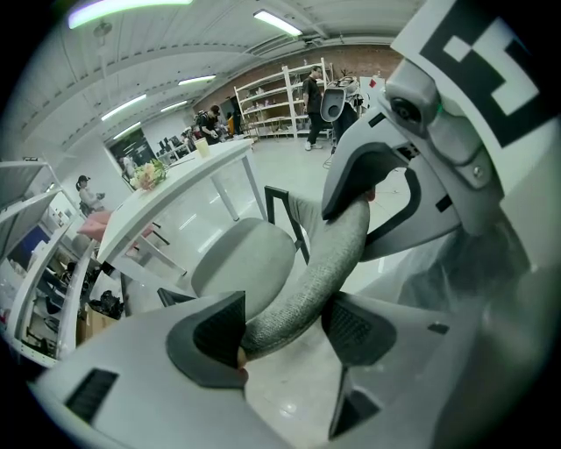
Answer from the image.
Query: How far is the spot at 301,267 from me, looking through this camera? Answer in a sentence.
Result: The spot at 301,267 lies at roughly 3.1 ft from the camera.
Query: What's the camera's distance to the spot at 223,115? Answer in a sentence.
Result: Looking through the camera, the spot at 223,115 is about 13.3 ft away.
Query: What distance is there between the spot at 223,115 and the spot at 231,191? Answer in a sentence.
Result: The vector from the spot at 223,115 to the spot at 231,191 has a length of 15.3 ft.
Query: Tell me which of the spot at 293,110 and the spot at 358,140 is more distant from the lens. Answer in a sentence.
Result: Out of the spot at 293,110 and the spot at 358,140, the one further from the camera is the spot at 293,110.
Query: From where this photo was taken, how far away is the spot at 394,153? Answer in a sentence.
Result: The camera depth at the spot at 394,153 is 0.2 ft.
